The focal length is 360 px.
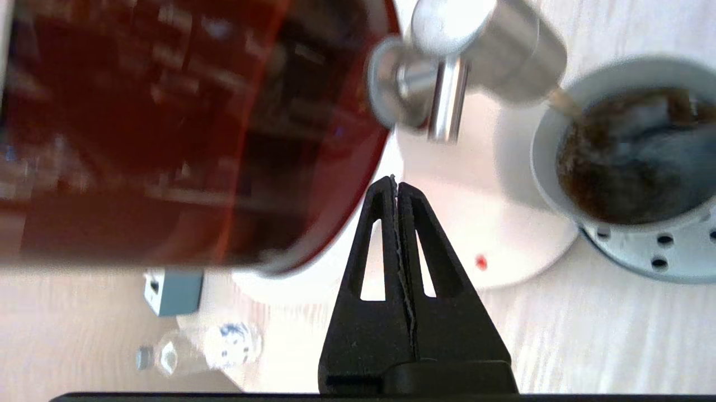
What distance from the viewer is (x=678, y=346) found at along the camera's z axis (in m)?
0.252

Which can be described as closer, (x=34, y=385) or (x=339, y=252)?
(x=339, y=252)

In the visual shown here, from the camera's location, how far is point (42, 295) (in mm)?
886

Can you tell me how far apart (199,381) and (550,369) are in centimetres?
106.5

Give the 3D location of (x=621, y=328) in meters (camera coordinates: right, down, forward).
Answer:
(0.202, 0.093, 0.277)

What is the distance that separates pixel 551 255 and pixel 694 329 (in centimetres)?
9.8

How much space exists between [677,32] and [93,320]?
4.054 ft

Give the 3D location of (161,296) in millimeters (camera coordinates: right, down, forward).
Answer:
(-452, 206, 835)

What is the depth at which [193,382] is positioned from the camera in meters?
1.057

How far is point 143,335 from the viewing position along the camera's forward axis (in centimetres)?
103.1

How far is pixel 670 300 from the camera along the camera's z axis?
258mm

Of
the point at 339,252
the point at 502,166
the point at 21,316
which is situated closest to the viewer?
the point at 339,252

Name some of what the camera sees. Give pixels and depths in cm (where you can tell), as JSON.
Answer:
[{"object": "tank", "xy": [168, 128]}, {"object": "small clear bottle", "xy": [224, 343]}, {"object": "blue-grey box", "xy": [174, 291], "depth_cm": 85.3}, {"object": "tap", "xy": [481, 51]}]

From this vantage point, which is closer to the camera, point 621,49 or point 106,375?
point 621,49

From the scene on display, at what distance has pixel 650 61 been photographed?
0.165 m

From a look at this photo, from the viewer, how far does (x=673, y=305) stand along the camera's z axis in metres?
0.257

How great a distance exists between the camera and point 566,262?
313 millimetres

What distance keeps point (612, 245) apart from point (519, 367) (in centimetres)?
14.6
